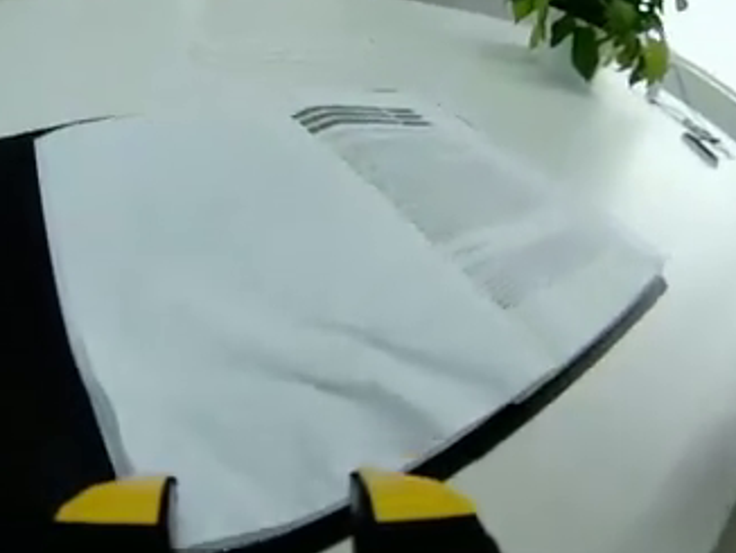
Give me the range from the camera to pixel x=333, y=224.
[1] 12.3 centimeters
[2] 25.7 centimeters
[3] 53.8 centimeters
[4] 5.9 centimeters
[2] 25.7 centimeters
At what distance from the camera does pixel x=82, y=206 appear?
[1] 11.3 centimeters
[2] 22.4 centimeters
[2] 22.4 centimeters
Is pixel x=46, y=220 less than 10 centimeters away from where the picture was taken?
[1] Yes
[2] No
[2] No
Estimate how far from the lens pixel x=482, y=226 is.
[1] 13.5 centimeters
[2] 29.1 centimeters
[2] 29.1 centimeters
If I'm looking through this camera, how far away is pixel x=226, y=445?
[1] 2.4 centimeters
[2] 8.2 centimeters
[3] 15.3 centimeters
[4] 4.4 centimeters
[3] 15.3 centimeters
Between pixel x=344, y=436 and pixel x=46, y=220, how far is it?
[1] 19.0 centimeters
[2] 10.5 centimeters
[1] 19.0 centimeters
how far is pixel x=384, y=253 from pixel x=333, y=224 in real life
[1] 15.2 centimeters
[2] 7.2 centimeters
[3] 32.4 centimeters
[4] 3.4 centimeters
[4] 3.4 centimeters
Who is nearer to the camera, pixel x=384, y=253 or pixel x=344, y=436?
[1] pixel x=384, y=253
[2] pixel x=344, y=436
[2] pixel x=344, y=436
